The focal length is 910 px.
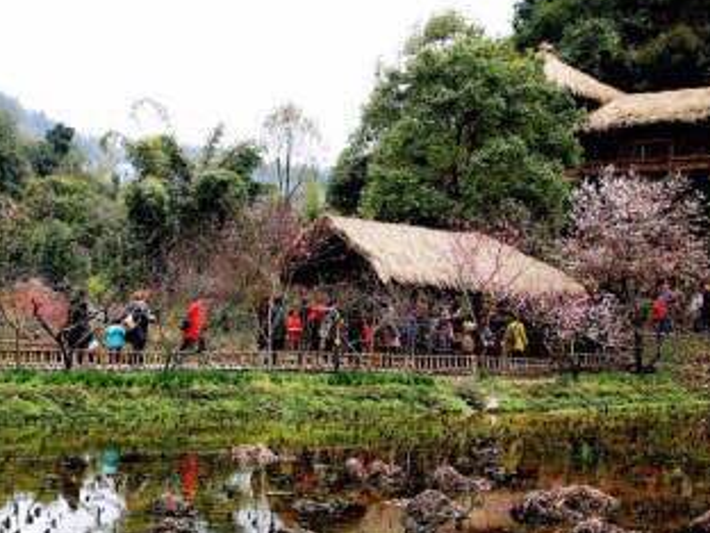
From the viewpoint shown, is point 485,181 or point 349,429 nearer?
point 349,429

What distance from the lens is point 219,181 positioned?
39622mm

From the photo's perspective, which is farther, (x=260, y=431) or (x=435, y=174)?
(x=435, y=174)

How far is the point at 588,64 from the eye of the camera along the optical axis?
4903cm

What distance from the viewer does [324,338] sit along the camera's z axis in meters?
24.6

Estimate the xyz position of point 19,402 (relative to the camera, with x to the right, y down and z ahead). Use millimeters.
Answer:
(-6257, 2539, 17094)

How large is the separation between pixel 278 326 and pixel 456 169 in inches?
465

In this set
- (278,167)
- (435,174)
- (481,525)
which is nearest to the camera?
(481,525)

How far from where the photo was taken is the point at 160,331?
94.1 feet

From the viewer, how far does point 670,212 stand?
36202 millimetres

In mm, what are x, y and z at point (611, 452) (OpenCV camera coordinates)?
(5012, 3626, 17524)

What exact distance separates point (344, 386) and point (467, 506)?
1073cm

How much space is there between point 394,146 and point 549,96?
6.61 meters

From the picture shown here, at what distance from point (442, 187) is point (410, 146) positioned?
2041mm

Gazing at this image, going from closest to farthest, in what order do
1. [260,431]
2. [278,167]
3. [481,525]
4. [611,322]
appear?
[481,525] < [260,431] < [611,322] < [278,167]

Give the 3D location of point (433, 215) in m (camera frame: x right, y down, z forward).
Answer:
(3.04, -1.94, 35.45)

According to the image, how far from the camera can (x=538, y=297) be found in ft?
96.8

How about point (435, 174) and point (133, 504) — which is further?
point (435, 174)

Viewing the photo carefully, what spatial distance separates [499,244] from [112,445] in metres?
17.3

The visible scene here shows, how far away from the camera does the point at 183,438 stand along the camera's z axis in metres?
17.0

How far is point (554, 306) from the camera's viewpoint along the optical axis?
29.6 metres

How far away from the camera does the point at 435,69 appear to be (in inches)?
1402

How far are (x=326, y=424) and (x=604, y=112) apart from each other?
26.8 meters
